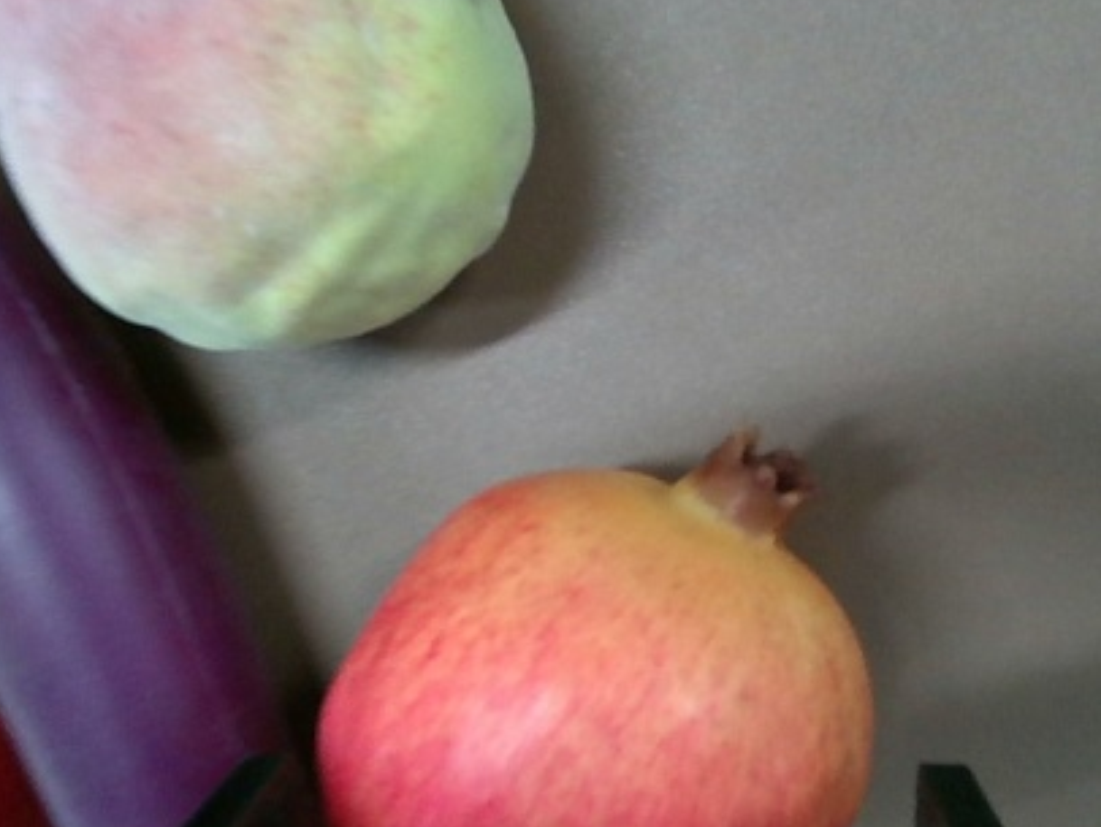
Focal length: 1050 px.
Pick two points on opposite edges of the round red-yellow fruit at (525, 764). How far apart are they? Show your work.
Physical size ≈ 7.6 cm
Opposite edges: (333, 819), (867, 667)
Size in pixels = √((867 - 333)² + (819 - 667)²) = 555 px
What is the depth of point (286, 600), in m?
0.200
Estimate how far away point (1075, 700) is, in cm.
18.4
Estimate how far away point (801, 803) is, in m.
0.135
